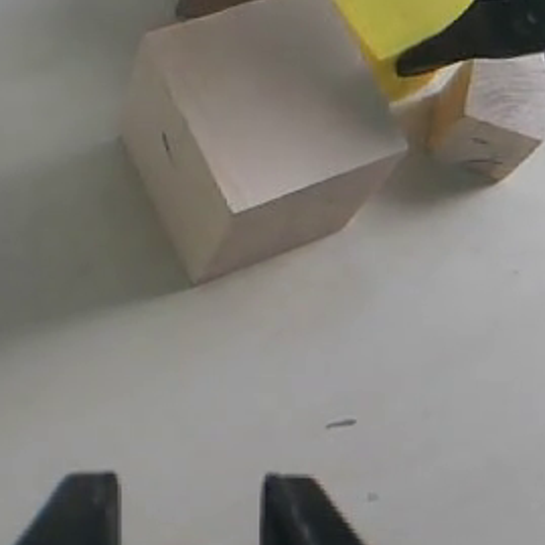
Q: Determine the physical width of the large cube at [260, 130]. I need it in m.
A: 0.105 metres
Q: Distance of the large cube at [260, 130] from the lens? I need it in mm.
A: 374 millimetres
